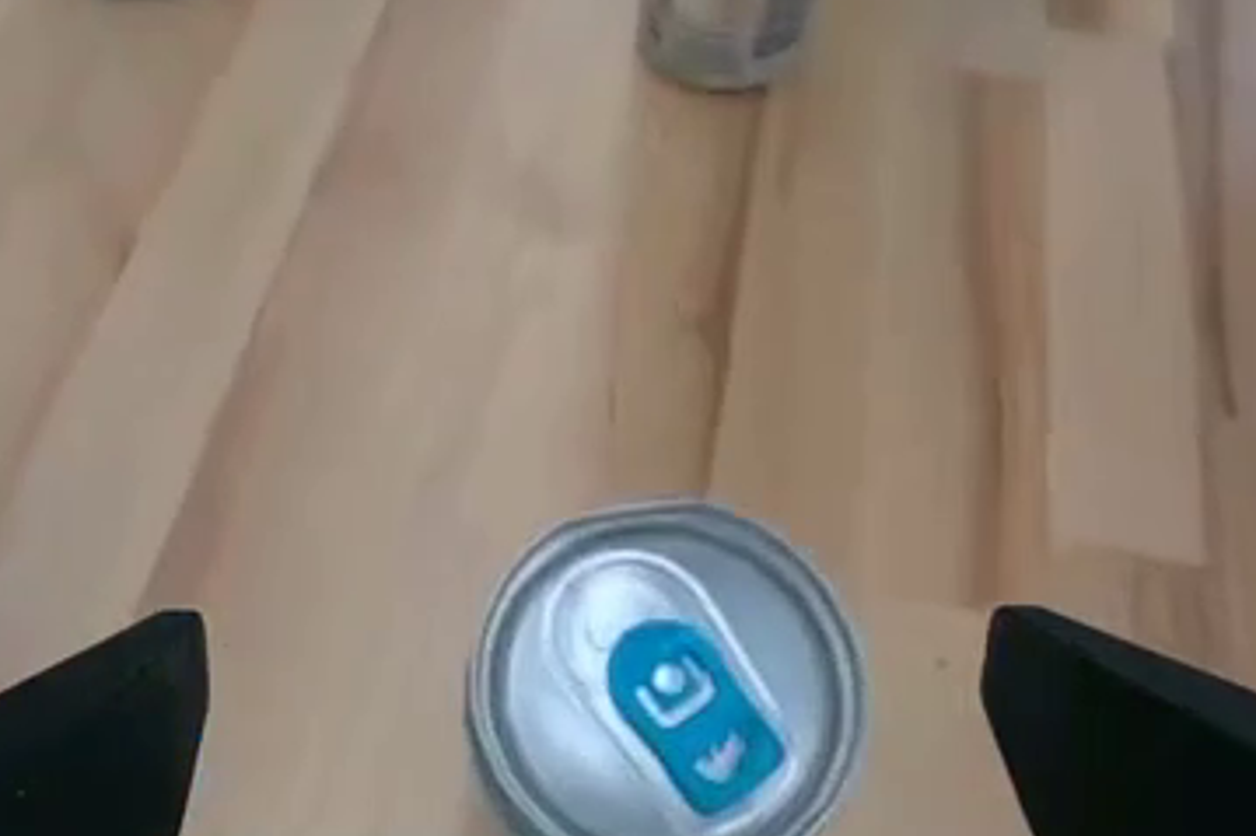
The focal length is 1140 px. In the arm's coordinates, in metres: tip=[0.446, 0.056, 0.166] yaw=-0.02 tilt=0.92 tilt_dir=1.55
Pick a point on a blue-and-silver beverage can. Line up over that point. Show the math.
Blue-and-silver beverage can: at (669, 687)
Going straight down, the gripper lands at: (587, 760)
Gap right in the picture ≈ 0.011 m
Gap up in the picture ≈ 0.010 m
Picture right, in the arm's axes = (cos(yaw), sin(yaw)) = (cos(-0.02), sin(-0.02)) = (1.000, -0.020)
Picture up, in the arm's axes = (-sin(yaw), cos(yaw)) = (0.020, 1.000)
Move = gap right × picture right + gap up × picture up = 0.011 × (1.000, -0.020) + 0.010 × (0.020, 1.000) = (0.011, 0.010) m
New position = tip + move = (0.446, 0.056) + (0.011, 0.010) = (0.457, 0.066) m
Length of the move = √(0.011² + 0.010²) = 0.015 m
Lined up before moving (within 0.02 m)? 0.015 < 0.02, so yes
